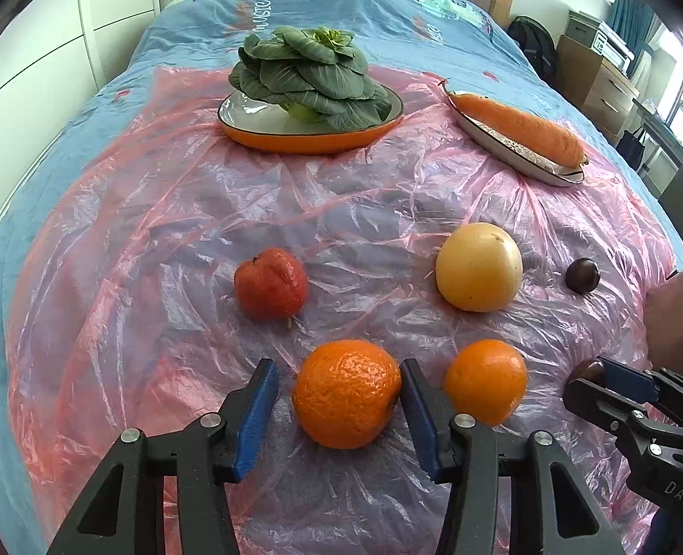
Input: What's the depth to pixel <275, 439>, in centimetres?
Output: 10.0 cm
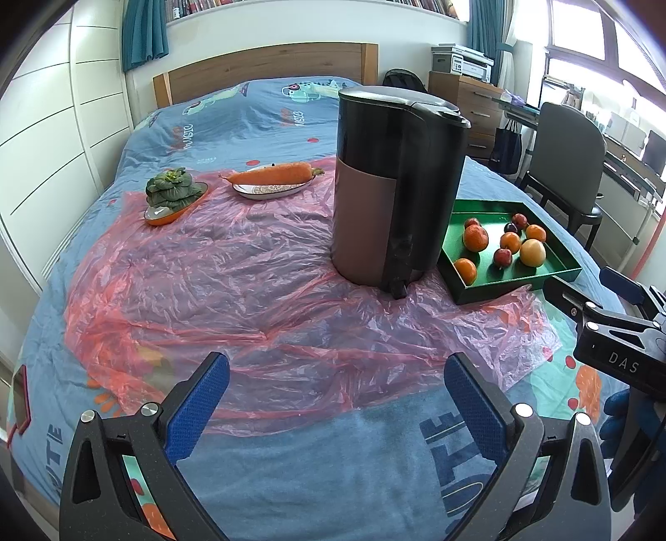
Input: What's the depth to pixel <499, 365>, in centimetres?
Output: 22.9 cm
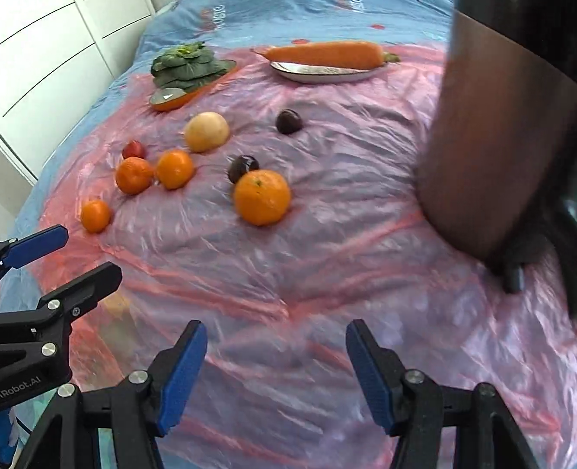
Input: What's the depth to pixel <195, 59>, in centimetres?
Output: 35.9 cm
